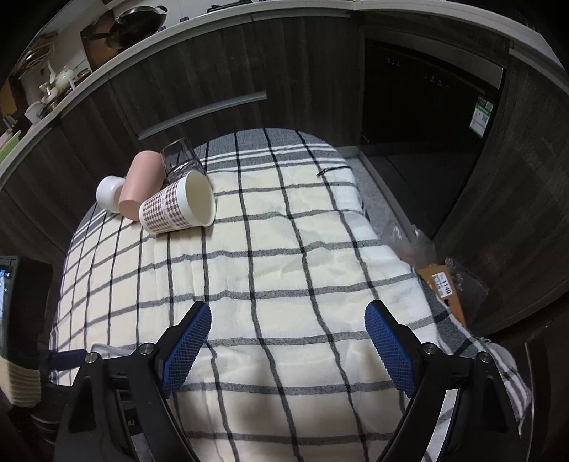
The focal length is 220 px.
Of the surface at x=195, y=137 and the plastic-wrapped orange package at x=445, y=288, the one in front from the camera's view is the plastic-wrapped orange package at x=445, y=288.
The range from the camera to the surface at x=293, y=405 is 15.2 cm.
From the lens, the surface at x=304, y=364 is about 17.2 cm away.
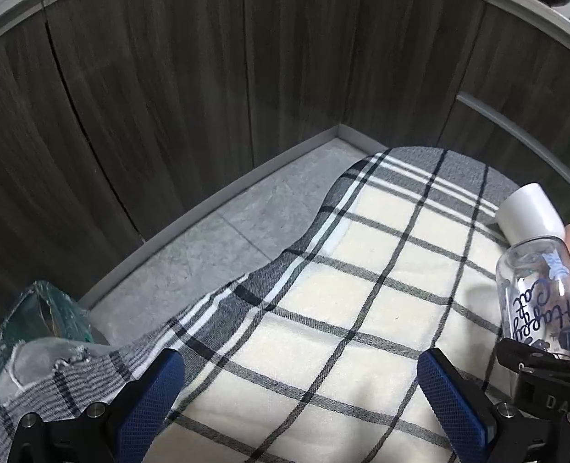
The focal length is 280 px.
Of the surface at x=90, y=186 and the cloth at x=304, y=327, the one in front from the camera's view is the cloth at x=304, y=327.
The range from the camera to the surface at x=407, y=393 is 15.3 cm.
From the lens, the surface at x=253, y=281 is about 20.7 cm away.
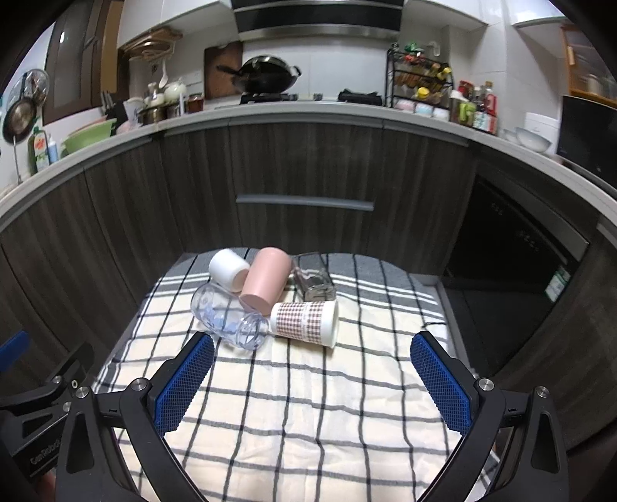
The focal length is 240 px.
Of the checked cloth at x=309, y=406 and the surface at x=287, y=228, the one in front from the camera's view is the checked cloth at x=309, y=406.
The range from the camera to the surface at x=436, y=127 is 66.9 cm.
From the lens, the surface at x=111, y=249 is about 67.4 cm away.
